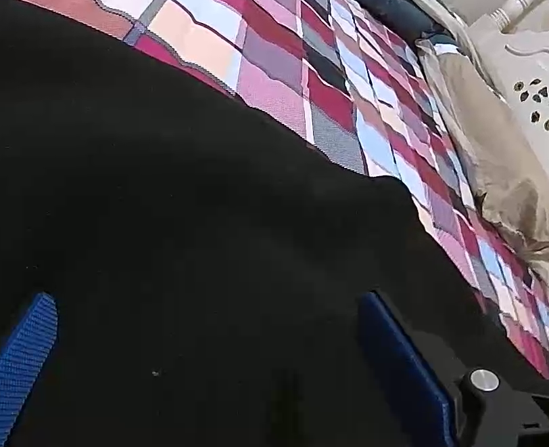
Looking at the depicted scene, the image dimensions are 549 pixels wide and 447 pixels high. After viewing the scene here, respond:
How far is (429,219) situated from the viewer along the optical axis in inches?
16.05

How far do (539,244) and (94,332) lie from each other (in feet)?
2.526

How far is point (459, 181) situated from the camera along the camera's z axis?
1.942 feet

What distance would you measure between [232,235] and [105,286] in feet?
0.178

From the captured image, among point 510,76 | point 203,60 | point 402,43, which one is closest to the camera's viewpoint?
point 203,60

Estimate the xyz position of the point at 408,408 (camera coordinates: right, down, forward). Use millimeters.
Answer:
(31, 40, 82)

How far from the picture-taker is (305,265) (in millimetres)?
177

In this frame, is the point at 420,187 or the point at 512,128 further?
the point at 512,128

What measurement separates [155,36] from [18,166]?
14.5cm

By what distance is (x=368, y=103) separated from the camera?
44.9cm

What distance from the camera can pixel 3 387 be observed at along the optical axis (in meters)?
0.067

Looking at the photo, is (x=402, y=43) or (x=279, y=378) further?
(x=402, y=43)

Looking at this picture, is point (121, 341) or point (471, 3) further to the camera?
point (471, 3)

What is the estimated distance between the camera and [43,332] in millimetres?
90

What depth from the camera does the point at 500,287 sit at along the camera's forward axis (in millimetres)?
494

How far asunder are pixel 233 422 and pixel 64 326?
0.059 meters

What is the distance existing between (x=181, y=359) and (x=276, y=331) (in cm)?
4.0

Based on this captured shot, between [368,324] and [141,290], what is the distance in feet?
0.221

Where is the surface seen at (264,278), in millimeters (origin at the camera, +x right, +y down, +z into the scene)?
(-4, 21, 156)

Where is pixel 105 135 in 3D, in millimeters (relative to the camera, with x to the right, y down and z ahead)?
(-56, -29, 129)

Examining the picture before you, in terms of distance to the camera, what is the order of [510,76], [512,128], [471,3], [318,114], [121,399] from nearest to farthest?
[121,399]
[318,114]
[512,128]
[510,76]
[471,3]

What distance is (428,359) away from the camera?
84 millimetres

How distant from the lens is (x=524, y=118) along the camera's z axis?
3.362ft
